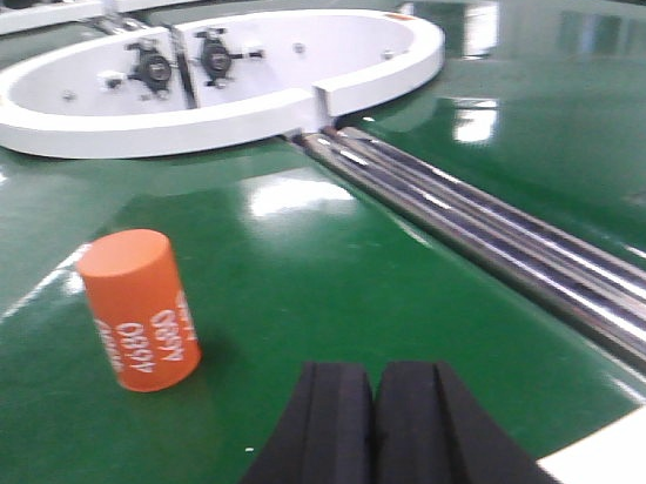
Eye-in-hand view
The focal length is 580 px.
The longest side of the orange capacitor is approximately 89 mm.
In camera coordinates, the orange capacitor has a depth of 293 mm.
